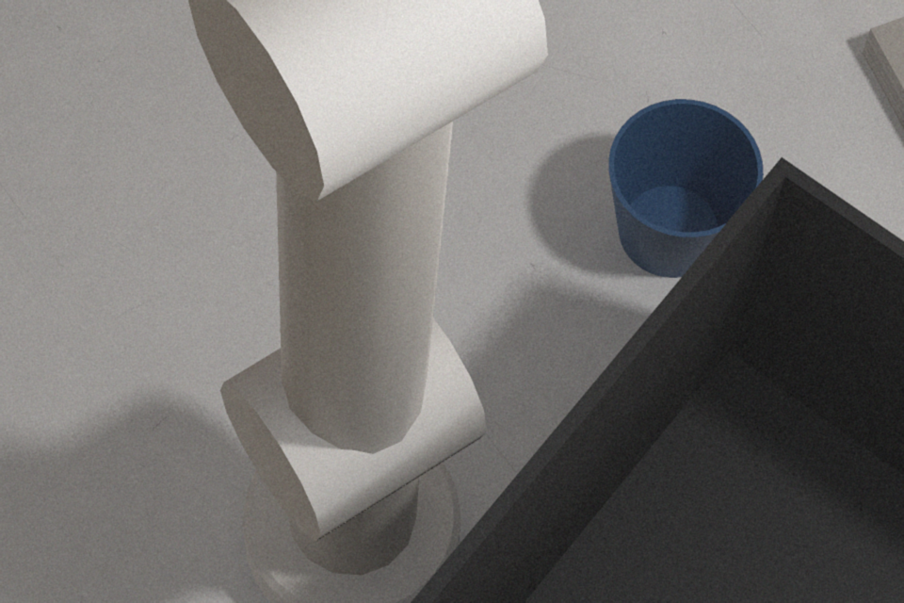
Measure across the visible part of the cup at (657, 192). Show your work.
Real size: about 9.5 cm
Edge pixels: (619, 239), (726, 111)
Size in pixels = sqrt((726 - 619)^2 + (239 - 111)^2) = 167 px
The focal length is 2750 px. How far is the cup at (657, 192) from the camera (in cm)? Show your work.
Distance from the camera = focal length * real size / size in pixels = 2750 * 9.5 / 167 = 156.4 cm
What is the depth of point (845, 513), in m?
1.521
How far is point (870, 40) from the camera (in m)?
1.626
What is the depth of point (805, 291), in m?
1.441
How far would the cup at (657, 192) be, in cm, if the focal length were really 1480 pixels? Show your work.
Distance from the camera = focal length * real size / size in pixels = 1480 * 9.5 / 167 = 84.2 cm
